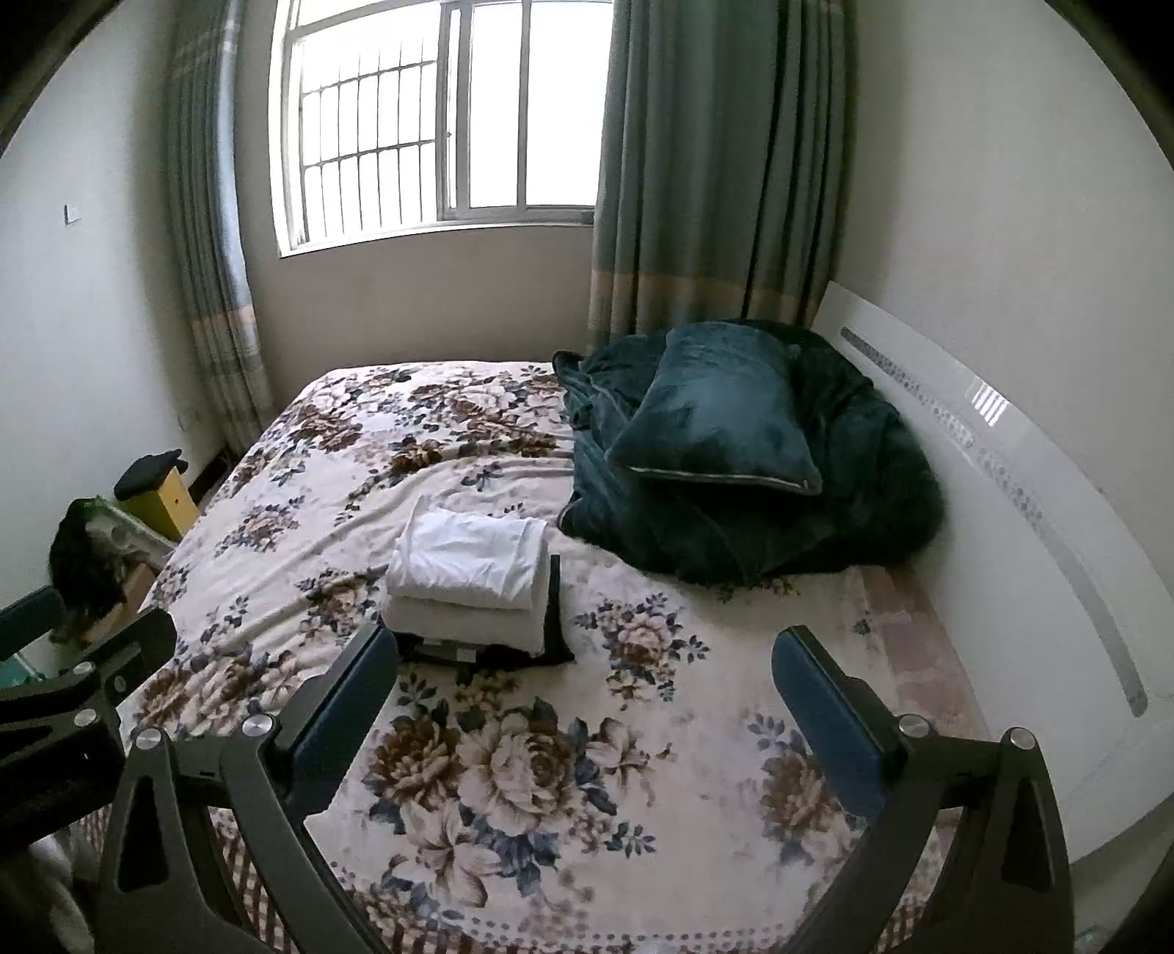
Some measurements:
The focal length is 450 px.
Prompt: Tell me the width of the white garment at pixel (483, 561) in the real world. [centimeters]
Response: 24.8

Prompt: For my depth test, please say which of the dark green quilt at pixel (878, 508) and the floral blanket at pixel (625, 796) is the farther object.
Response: dark green quilt

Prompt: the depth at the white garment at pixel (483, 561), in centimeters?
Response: 74.4

